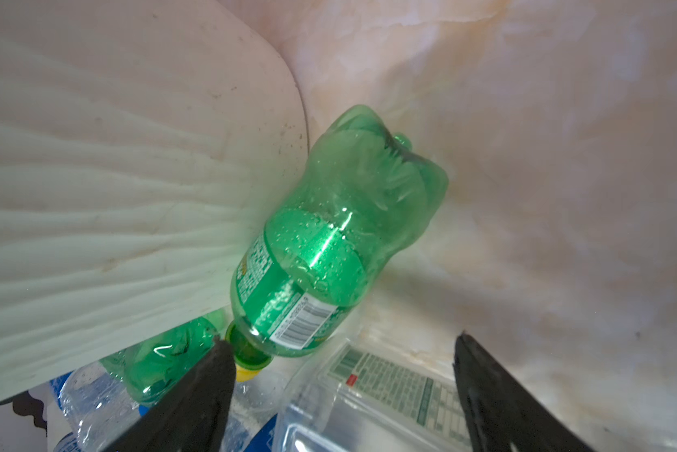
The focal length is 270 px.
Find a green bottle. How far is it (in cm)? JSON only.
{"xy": [335, 225], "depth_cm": 11.4}
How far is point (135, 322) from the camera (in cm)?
12.8
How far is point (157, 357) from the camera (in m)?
0.19
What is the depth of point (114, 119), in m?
0.09
